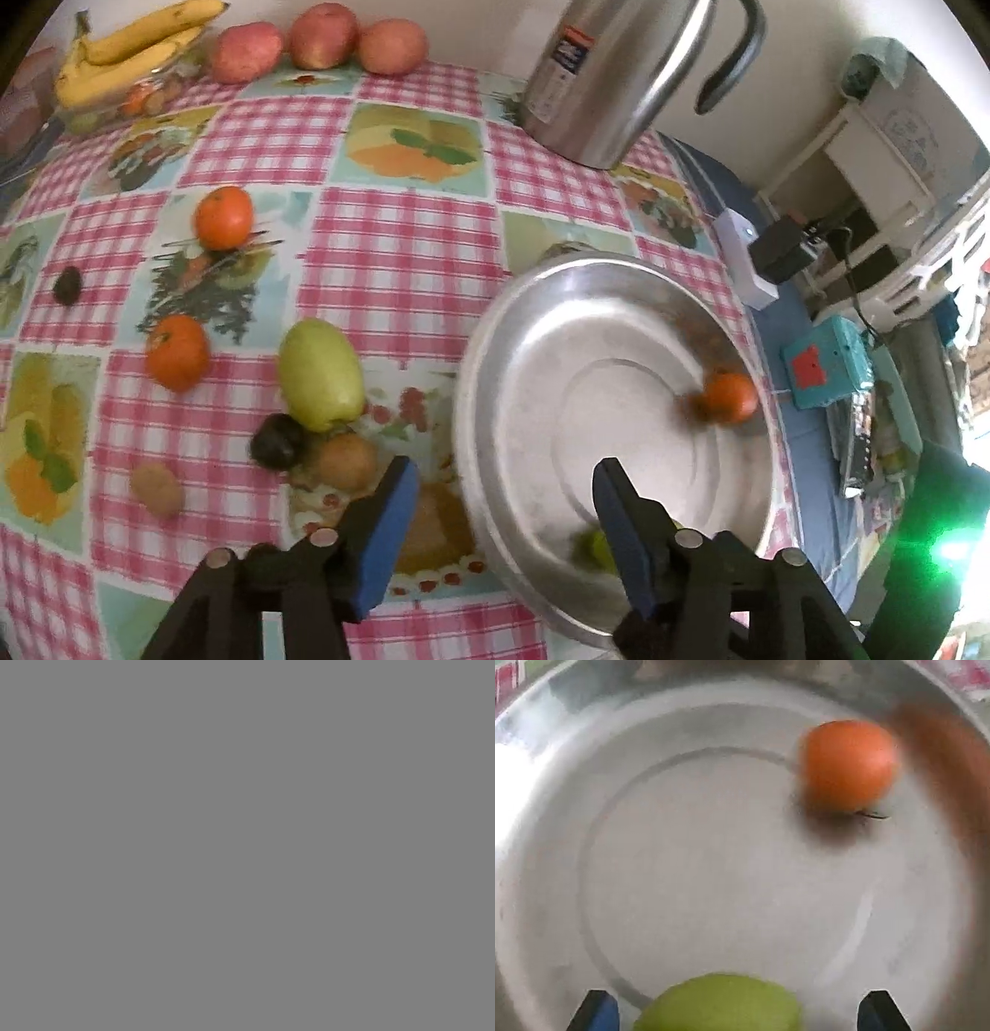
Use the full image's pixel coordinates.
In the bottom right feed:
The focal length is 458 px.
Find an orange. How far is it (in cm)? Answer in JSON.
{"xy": [849, 765], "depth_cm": 15.2}
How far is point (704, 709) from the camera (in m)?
0.199
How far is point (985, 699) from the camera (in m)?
0.194
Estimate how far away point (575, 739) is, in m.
0.192
